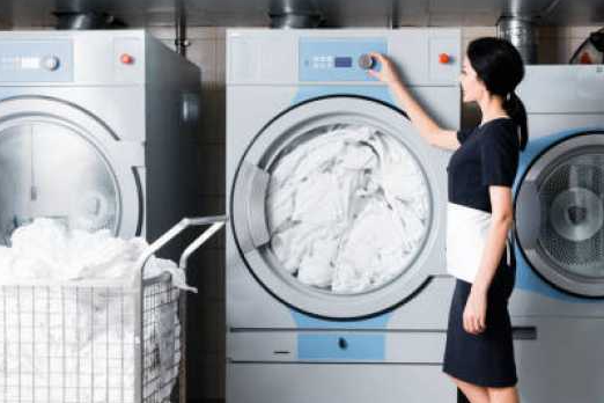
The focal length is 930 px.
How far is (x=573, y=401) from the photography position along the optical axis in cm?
324

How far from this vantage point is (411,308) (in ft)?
10.6

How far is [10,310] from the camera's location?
2653 millimetres

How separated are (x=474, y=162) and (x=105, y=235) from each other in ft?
3.84

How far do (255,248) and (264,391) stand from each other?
51 cm

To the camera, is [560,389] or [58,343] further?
[560,389]

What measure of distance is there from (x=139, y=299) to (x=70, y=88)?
3.71 ft

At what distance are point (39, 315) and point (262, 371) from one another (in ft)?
3.00

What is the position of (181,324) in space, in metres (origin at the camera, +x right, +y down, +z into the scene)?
(-0.40, 0.41, 3.11)

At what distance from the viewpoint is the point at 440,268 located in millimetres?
3214

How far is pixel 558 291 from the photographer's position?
323 cm

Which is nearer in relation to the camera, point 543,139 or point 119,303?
point 119,303

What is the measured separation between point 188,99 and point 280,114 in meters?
1.02

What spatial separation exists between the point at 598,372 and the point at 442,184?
87 centimetres

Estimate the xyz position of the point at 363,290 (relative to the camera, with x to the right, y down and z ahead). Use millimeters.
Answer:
(218, 311, 3256)

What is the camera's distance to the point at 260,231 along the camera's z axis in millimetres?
3276

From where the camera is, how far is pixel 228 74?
3.32 m

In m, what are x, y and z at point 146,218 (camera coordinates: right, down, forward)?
(-0.56, 0.06, 3.40)

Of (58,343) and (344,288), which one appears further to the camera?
(344,288)

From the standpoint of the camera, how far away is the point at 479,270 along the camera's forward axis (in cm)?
282

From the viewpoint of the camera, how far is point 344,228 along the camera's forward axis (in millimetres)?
3287
